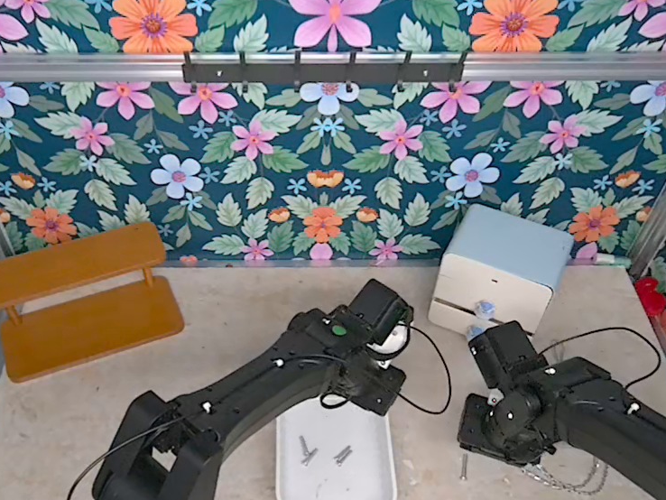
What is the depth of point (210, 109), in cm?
102.6
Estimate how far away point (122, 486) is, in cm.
57.1
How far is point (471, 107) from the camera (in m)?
1.022
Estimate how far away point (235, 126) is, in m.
1.046
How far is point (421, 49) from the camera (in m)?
0.950
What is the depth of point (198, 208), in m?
1.174
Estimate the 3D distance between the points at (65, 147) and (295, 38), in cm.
41.6
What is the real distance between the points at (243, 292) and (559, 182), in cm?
58.1
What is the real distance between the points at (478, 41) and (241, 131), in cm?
37.6
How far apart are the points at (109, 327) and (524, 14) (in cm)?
79.9
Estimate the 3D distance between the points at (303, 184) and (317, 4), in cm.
30.9
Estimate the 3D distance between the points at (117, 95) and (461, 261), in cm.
58.3
